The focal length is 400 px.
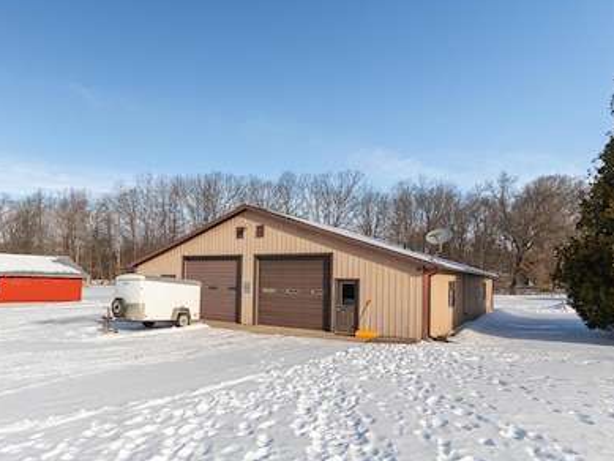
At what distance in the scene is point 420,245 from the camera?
54418 millimetres

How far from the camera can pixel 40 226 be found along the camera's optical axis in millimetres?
54530

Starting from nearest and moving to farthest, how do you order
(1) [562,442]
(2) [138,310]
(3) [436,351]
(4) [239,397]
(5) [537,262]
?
(1) [562,442] → (4) [239,397] → (3) [436,351] → (2) [138,310] → (5) [537,262]

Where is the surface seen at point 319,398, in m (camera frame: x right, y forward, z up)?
(0.18, 6.10, -2.66)

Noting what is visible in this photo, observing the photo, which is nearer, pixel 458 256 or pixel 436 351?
pixel 436 351

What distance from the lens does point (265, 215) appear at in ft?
52.6

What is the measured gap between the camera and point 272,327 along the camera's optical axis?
15269mm

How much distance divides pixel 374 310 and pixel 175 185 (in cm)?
4959

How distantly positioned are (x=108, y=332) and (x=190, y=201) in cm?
4503

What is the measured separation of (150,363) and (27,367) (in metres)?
2.56

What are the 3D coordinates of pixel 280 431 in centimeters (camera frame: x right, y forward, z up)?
(-33, 466, -247)

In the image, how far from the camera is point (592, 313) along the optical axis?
13.8 metres

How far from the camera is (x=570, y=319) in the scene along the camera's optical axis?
21.3 metres

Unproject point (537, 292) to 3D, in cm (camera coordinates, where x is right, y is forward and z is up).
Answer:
(2675, 4917, -763)

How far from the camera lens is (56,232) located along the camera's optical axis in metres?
55.8

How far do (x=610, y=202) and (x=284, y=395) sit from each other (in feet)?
39.6

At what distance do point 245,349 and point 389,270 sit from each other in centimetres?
556

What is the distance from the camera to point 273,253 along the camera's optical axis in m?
15.6

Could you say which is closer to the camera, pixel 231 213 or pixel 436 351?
pixel 436 351

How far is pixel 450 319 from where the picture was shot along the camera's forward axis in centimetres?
1617

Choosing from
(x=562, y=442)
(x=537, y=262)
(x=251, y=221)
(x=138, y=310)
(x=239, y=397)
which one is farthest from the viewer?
(x=537, y=262)

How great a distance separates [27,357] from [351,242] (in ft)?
33.2

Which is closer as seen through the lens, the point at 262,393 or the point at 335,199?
the point at 262,393
